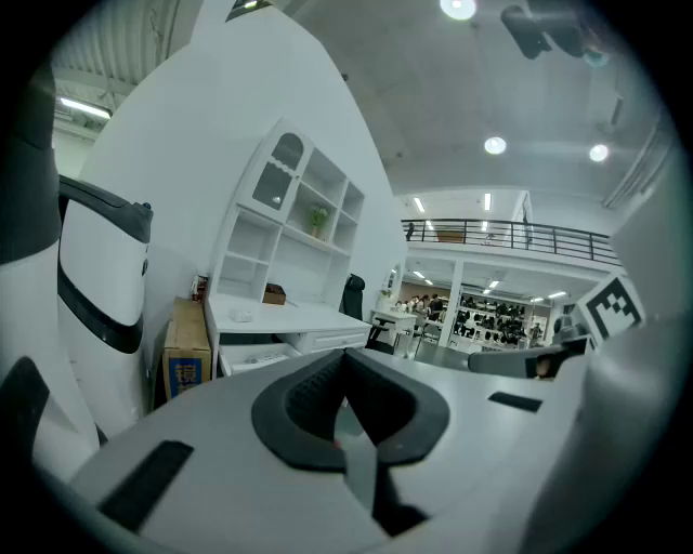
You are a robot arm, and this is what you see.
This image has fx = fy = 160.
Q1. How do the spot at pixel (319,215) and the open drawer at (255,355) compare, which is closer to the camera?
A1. The open drawer at (255,355).

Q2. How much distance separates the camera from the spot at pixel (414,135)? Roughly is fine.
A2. 3.3 metres.

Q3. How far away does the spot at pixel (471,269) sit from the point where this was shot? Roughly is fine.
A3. 4.2 metres.

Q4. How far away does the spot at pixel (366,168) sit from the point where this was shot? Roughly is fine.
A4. 1.8 metres.

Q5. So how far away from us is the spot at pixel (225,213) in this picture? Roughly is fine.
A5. 0.8 metres.

